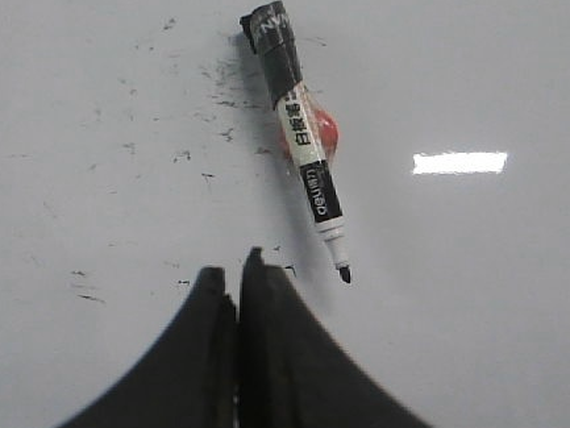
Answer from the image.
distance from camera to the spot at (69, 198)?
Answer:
32.5 cm
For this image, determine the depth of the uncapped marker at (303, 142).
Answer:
30.8 cm
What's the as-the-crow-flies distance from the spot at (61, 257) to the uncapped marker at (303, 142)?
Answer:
13.5 cm
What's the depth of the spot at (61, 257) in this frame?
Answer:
32.4 cm
